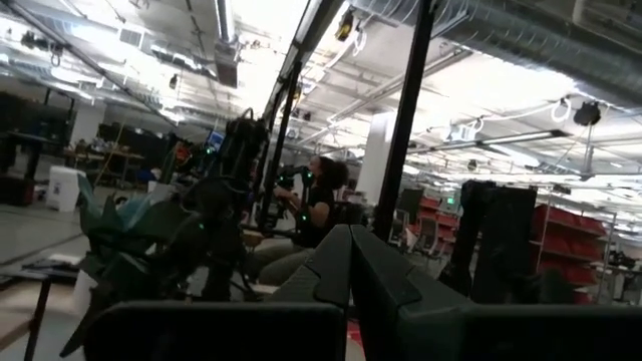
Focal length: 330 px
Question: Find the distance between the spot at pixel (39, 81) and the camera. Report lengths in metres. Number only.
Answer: 4.285

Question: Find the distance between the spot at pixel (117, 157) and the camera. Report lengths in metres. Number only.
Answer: 4.288

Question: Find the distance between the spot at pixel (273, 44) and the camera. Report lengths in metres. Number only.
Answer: 3.740

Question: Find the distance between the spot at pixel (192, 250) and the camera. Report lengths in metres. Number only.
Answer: 0.437

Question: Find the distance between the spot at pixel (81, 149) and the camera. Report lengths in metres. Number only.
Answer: 4.257

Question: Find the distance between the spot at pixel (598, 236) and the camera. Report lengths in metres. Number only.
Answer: 3.135

